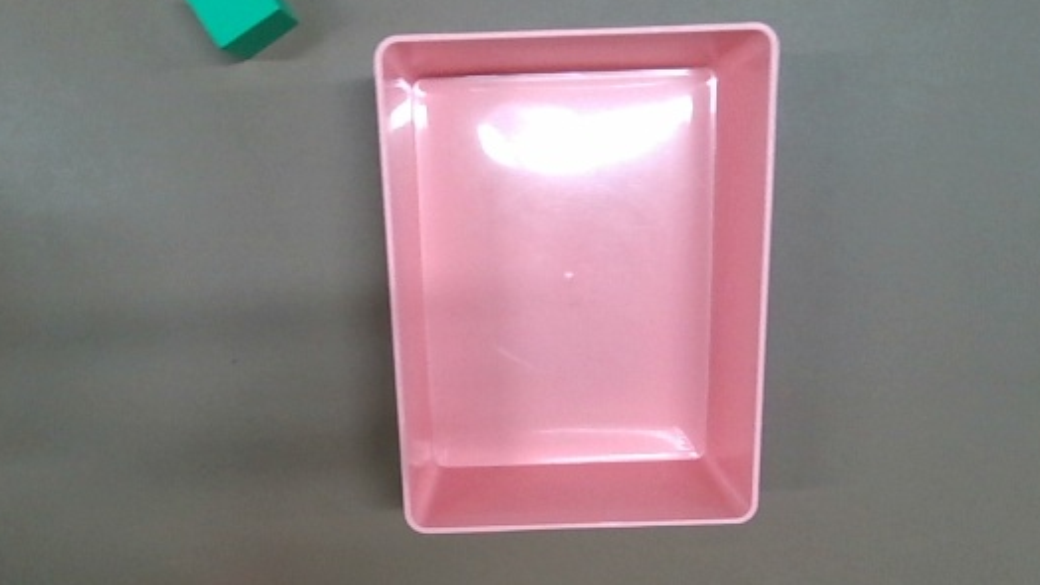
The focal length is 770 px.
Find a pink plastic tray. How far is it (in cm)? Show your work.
Pixel: (747, 288)
Edges: (575, 32), (592, 525)
Size in pixels = sqrt((592 - 575)^2 + (525 - 32)^2) = 493 px
Real size ≈ 32.4 cm
Distance from the camera = focal length * real size / size in pixels = 770 * 32.4 / 493 = 50.6 cm
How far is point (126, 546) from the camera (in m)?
0.644
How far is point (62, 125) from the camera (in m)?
0.559
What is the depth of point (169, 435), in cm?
61.9
